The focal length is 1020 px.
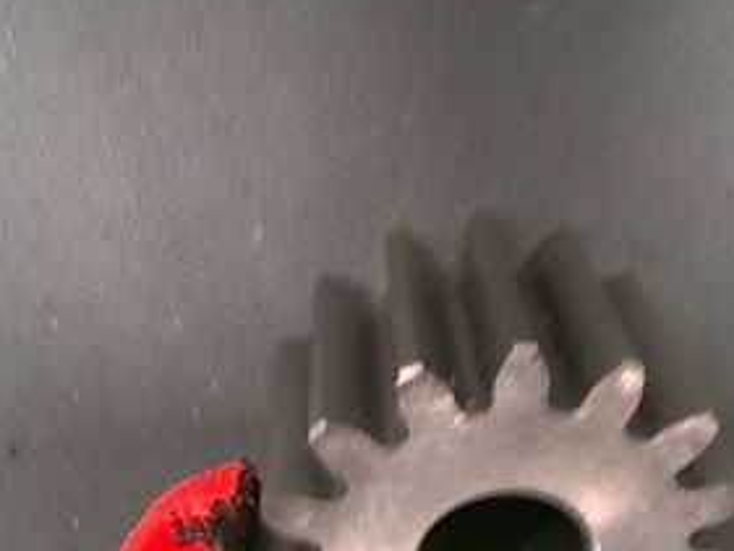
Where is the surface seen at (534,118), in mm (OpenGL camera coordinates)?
(15, 14, -93)

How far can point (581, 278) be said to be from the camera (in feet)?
0.302

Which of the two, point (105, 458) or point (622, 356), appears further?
point (105, 458)

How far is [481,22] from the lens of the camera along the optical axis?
0.088m

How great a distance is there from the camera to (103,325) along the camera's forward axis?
3.98 inches

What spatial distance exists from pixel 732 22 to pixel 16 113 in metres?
0.064

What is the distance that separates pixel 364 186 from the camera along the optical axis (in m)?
0.095

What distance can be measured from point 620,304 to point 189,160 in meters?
0.044

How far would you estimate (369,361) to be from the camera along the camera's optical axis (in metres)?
0.090

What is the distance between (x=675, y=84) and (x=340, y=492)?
1.86 inches

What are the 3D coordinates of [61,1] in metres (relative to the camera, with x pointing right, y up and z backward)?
(-0.026, 0.023, -0.087)

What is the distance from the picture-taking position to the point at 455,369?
0.265ft

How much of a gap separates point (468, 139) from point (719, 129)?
0.024 m

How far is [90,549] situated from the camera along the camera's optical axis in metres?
0.114

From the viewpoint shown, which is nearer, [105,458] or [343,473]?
[343,473]

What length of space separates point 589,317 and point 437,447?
0.058 feet

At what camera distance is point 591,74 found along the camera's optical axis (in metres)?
0.091

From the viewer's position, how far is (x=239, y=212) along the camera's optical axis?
96 mm

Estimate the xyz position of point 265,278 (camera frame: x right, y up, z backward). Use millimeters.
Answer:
(-10, 0, -99)
